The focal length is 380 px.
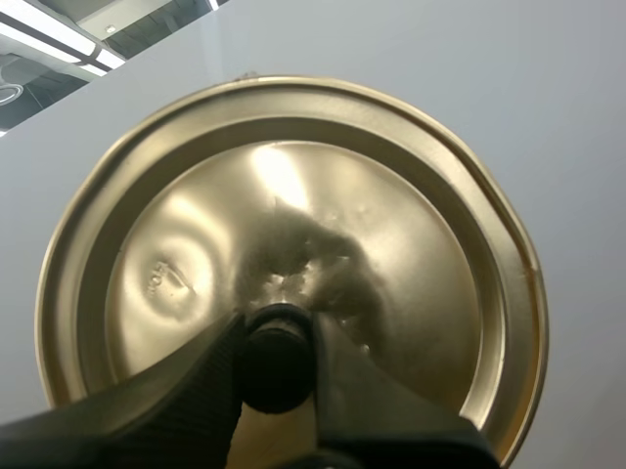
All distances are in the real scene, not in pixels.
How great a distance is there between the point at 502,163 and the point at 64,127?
18.92 inches

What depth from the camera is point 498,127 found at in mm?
387

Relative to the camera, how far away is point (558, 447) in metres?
0.379

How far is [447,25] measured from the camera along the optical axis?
39.7 cm

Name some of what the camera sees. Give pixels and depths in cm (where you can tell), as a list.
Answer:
- small black knob [276, 364]: 10.5 cm
- lid [411, 225]

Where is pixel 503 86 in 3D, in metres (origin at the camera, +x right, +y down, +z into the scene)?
(0.190, -0.146, 0.388)

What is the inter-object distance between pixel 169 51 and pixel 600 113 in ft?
1.505

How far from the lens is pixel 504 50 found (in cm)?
39.0

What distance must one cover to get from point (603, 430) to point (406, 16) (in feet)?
1.537

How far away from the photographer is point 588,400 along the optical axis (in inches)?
14.95

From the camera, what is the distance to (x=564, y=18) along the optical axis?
0.388 meters

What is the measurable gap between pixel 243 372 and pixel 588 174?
40.9cm

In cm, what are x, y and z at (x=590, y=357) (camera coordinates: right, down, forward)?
(27.5, 12.9, 38.1)

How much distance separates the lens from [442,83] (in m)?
0.394

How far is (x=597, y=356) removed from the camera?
38.1cm
